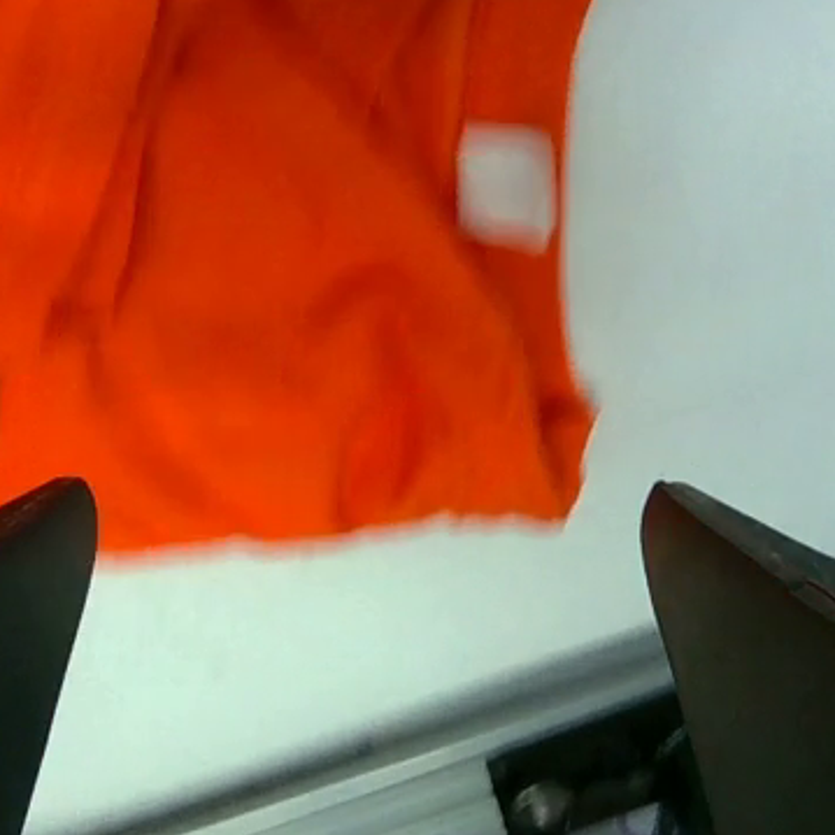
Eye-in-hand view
Q1. Robot, how far forward along the approach axis is the cloth at column 45, row 131 from your fingertips?
A1. 0.107 m

Q2. can u tell if the cloth at column 45, row 131 is left or right of gripper
A2. Left

